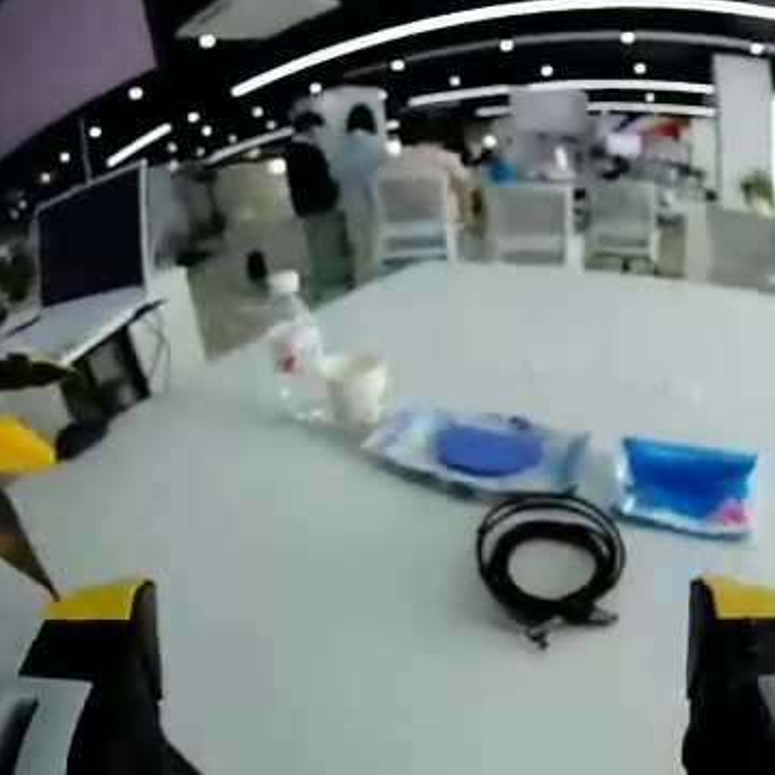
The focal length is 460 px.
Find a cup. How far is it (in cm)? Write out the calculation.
Location: (357, 378)
Edge pixels: (329, 391), (385, 391)
Span in the image = 385 - 329 = 56 px
Real span ~ 5.8 cm
Depth = focal length * real span / span in the image = 460 * 5.8 / 56 = 47.6 cm
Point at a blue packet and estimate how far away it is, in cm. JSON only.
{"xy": [694, 491], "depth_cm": 33.9}
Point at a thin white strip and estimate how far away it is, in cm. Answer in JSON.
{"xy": [568, 5], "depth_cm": 272.4}
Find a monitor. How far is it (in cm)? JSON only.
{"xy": [93, 227], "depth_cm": 64.8}
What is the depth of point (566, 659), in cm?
24.1
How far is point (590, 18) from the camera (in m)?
3.43
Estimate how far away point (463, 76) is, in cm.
497.1
